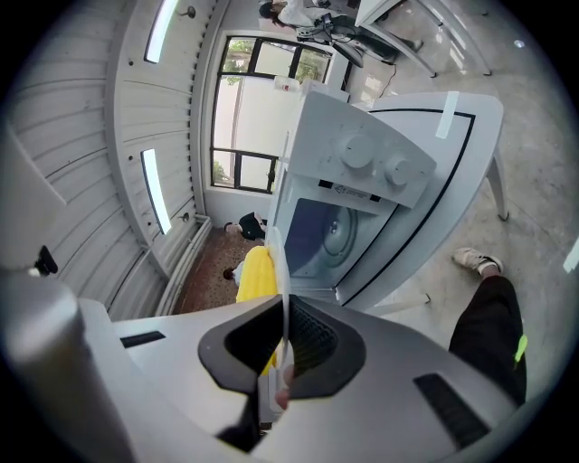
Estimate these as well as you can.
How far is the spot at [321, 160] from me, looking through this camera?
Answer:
I'd estimate 151 mm.
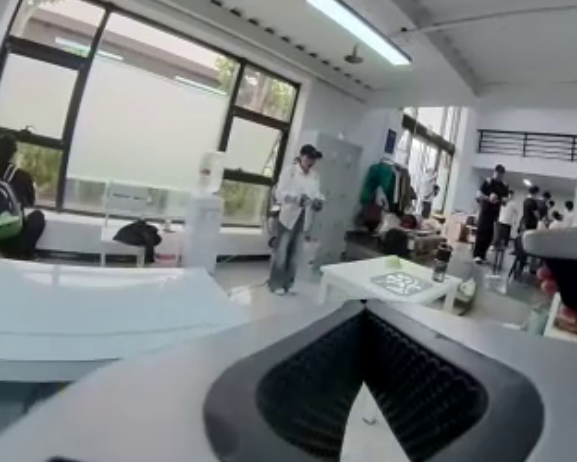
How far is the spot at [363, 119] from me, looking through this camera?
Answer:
I'd estimate 4302 mm.
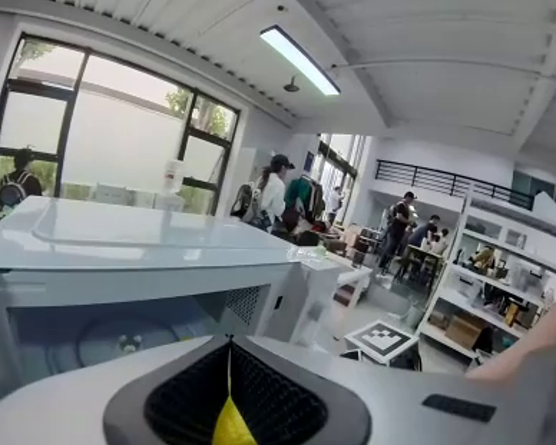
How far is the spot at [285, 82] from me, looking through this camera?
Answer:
I'd estimate 3072 mm.
